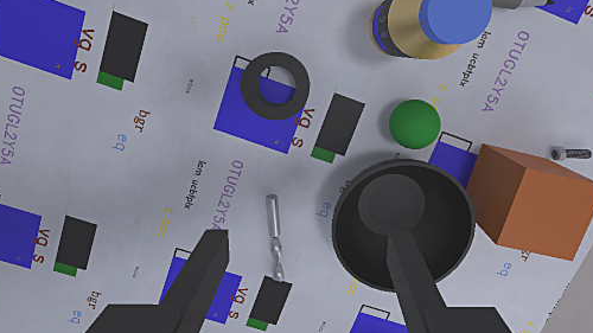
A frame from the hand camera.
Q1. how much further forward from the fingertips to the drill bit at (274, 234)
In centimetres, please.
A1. 14.0

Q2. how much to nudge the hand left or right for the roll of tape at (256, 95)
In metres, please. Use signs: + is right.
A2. -0.044

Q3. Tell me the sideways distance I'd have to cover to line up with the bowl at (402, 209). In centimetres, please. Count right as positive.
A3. +7.9

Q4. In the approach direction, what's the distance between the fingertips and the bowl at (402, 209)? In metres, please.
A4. 0.148

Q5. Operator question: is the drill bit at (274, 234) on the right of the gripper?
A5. No

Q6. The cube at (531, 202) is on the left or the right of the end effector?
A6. right

